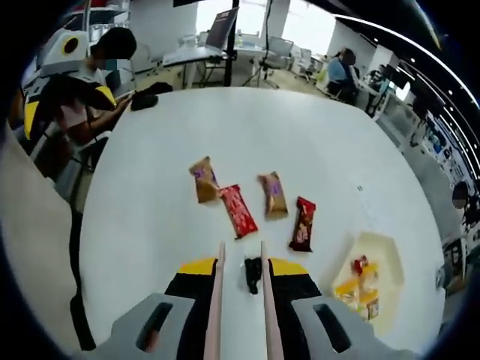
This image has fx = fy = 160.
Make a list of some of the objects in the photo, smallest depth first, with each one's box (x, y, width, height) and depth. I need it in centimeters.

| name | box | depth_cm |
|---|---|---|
| yellow snack packet | [334, 278, 25, 33] | 15.6 |
| red snack packet | [351, 255, 18, 21] | 18.5 |
| small black object | [244, 257, 18, 37] | 18.8 |
| dark red snack packet | [289, 196, 27, 56] | 20.8 |
| red snack packet | [220, 184, 38, 55] | 21.5 |
| brown snack packet | [189, 156, 30, 47] | 22.9 |
| brown snack packet | [258, 172, 30, 46] | 23.5 |
| small black object | [130, 94, 28, 17] | 37.1 |
| gray office chair | [295, 49, 21, 33] | 296.5 |

